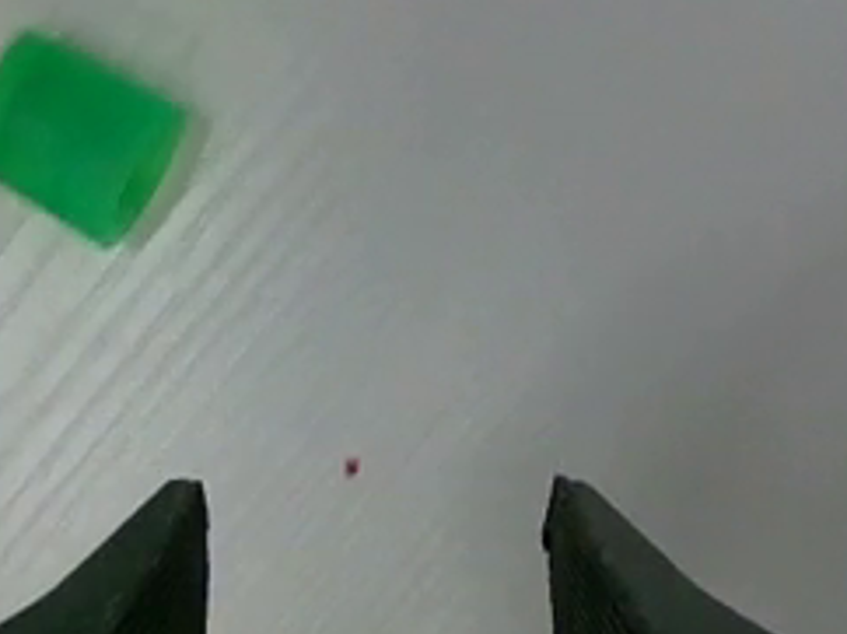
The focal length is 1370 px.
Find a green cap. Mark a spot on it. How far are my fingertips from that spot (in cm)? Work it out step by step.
Where the fingertips would meet: pixel (371, 521), depth ≈ 14.9 cm
Green cap: pixel (75, 138), depth ≈ 22.5 cm
Forward = object depth - fingertip depth = 22.5 - 14.9 = 7.6 cm
Right of the fingertips ≈ -5.0 cm
Down from the fingertips ≈ -5.2 cm
Straight-line distance = √(forward² + right² + down²) = √(7.6² + (-5.0)² + (-5.2)²) = 10.5 cm
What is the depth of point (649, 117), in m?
0.228
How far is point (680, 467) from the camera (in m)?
0.229
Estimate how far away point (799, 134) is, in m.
0.225
